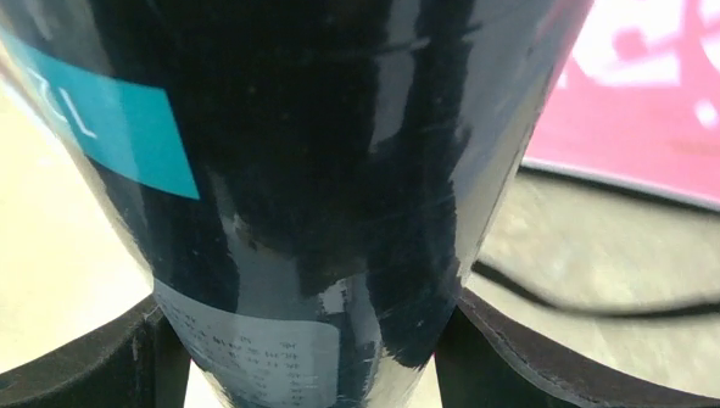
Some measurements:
In this image, the point at (x=585, y=318) is behind the point at (x=234, y=351) by roughly 351 mm.
Between the point at (x=502, y=279) and the point at (x=94, y=397), the greater distance from the camera belongs to the point at (x=502, y=279).
The point at (x=629, y=210) appears at a camera distance of 441 mm.
